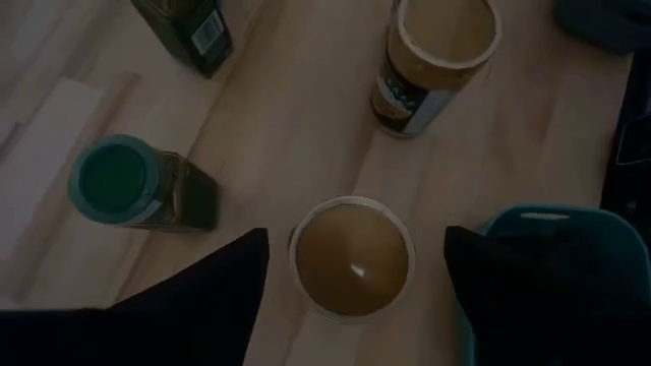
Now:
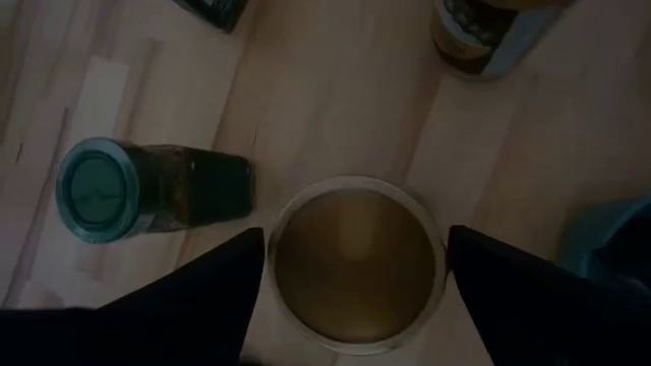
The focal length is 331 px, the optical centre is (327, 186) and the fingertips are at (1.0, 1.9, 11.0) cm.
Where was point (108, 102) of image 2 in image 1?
[73, 120]
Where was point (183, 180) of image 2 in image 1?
[182, 183]
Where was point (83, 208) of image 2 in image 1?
[98, 193]
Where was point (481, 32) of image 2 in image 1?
[408, 100]
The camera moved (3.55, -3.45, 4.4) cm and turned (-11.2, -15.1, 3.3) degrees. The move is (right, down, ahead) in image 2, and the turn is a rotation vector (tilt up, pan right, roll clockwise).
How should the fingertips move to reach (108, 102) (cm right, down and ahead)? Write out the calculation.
Same point in image 1: (73, 120)
Lens distortion: small
With the camera's turn undone = (73, 120) rotated by (11.2, 15.1, -3.3) degrees = (177, 76)
Parallax in x = 177 - 108 = 69 px
Pixels from centre = 177 - 327 = -150 px
Depth = (focal length * move right - pixels from centre * move ahead) / parallax = (331 * 3.55 - (-150) * 4.4) / 69 = (1175.05 - (-660)) / 69 = 1835.05 / 69 = 26.6 cm
Right of the camera: about -17.9 cm
Down from the camera: about -6.9 cm
Offset = (right, down, depth) - fingertips = (-17.9, -6.9, 26.6) - (1.0, 1.9, 11.0) = (-18.9, -8.8, 15.6) cm
Is that point where the fingertips would close? no
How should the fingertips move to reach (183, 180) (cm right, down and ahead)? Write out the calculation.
Same point in image 1: (182, 183)
Lens distortion: small
With the camera's turn undone = (182, 183) rotated by (11.2, 15.1, -3.3) degrees = (274, 125)
Parallax in x = 274 - 183 = 91 px
Pixels from centre = 274 - 327 = -53 px
Depth = (focal length * move right - pixels from centre * move ahead) / parallax = (331 * 3.55 - (-53) * 4.4) / 91 = (1175.05 - (-233.2)) / 91 = 1408.25 / 91 = 15.5 cm
Right of the camera = (x - centre x) * depth / focal length = (183 - 327) * 15.5 / 331 = -6.7 cm
Down from the camera = (y - centre y) * depth / focal length = (180 - 186) * 15.5 / 331 = -0.3 cm
Offset = (right, down, depth) - fingertips = (-6.7, -0.3, 15.5) - (1.0, 1.9, 11.0) = (-7.7, -2.2, 4.5) cm
Is that point where the fingertips would close? no
